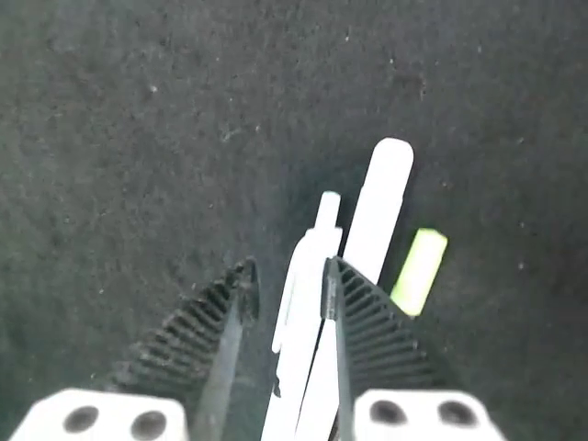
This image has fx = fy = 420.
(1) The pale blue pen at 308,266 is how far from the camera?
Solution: Maybe 0.126m.
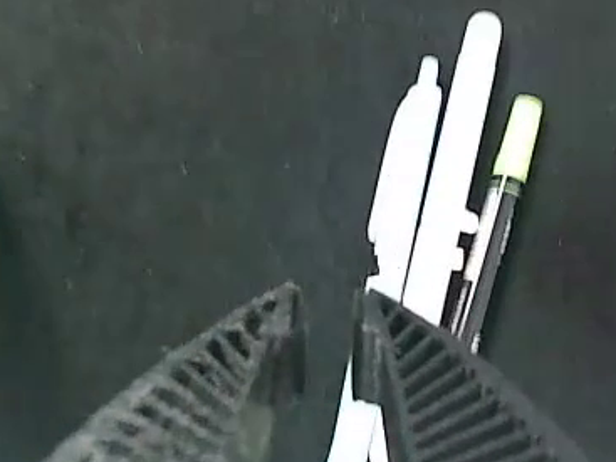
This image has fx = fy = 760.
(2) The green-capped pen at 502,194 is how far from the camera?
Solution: Maybe 0.230m.
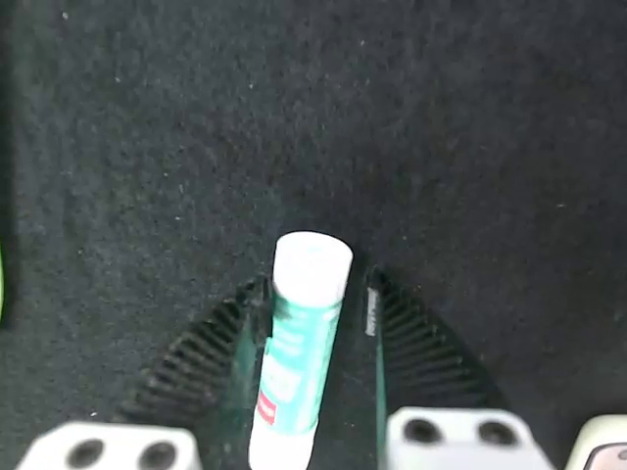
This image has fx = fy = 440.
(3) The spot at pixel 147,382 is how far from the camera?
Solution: Maybe 0.090m.
